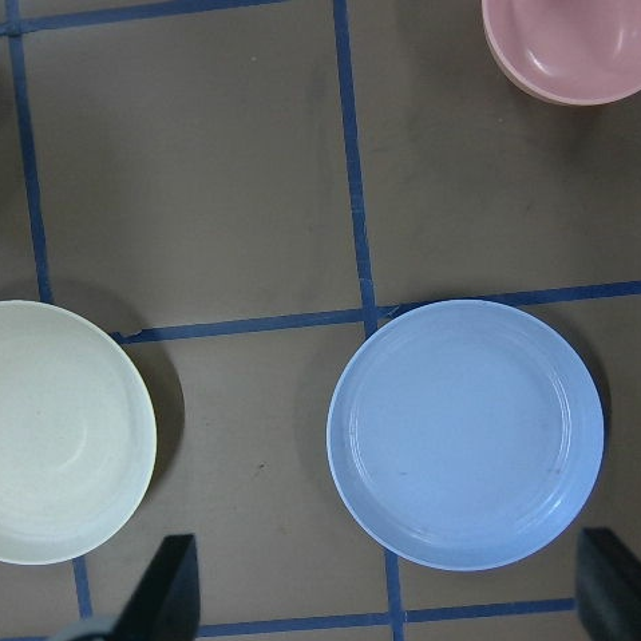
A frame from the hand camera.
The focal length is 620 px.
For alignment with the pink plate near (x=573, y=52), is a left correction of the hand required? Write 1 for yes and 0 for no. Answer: 0
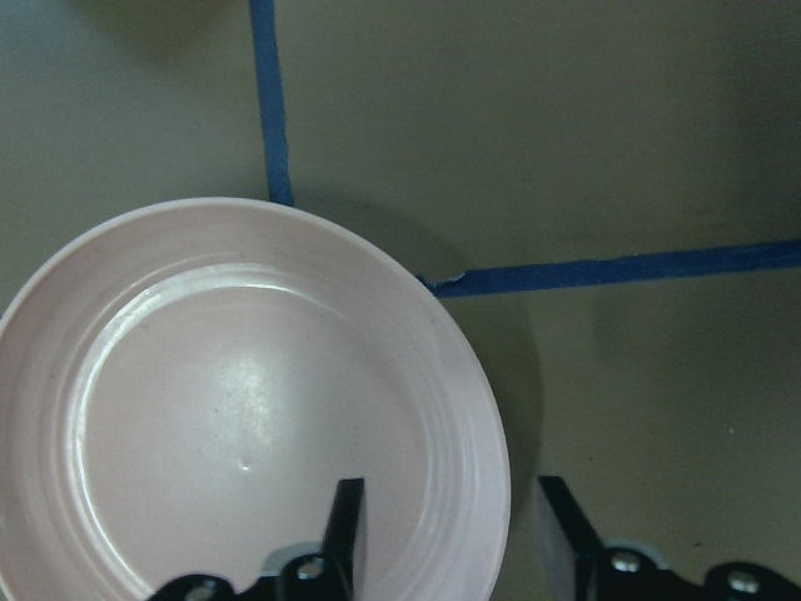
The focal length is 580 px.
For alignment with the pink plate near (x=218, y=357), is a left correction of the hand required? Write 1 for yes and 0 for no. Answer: 1
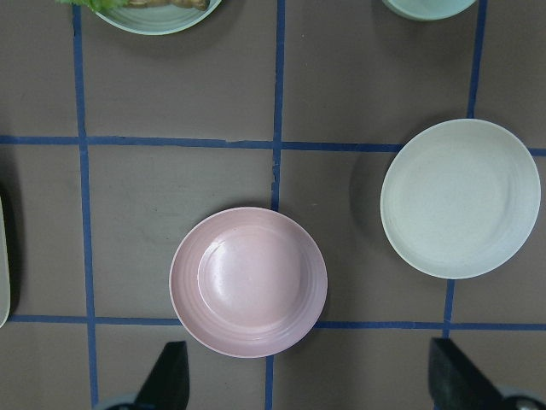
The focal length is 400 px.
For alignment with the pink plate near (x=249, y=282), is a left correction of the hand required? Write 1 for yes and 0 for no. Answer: 1
